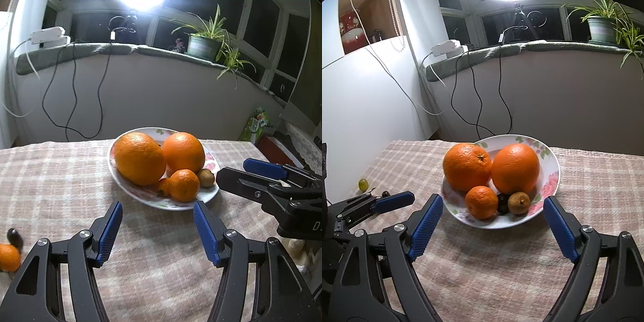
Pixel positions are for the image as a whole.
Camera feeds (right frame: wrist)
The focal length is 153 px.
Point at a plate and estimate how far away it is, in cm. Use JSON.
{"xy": [552, 158], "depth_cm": 21.6}
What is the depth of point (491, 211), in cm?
16.7
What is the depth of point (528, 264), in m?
0.141
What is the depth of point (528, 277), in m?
0.129
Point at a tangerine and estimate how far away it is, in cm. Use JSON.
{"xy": [481, 202], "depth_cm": 16.4}
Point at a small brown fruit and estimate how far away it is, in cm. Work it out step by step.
Location: (518, 203)
Edge pixels: (508, 207), (530, 200)
Size in pixels = √((530 − 508)² + (207 − 200)²) = 23 px
Physical size ≈ 2.6 cm
Distance = focal length × physical size / size in pixels = 153 × 2.6 / 23 = 17.3 cm
